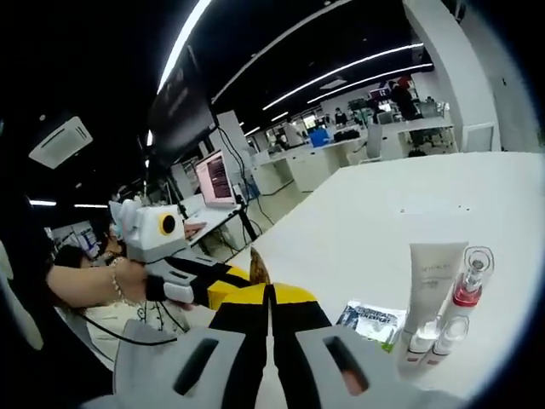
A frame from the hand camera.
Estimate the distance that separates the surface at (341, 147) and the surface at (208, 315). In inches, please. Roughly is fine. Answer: 114 inches.
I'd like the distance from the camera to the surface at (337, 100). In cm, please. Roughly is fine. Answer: 445 centimeters.
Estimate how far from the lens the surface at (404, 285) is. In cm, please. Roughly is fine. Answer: 24 centimeters.
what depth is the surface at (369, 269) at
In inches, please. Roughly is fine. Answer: 13 inches.
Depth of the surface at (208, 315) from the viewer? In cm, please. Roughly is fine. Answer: 38 centimeters.
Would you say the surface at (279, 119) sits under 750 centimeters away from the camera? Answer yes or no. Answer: Yes.
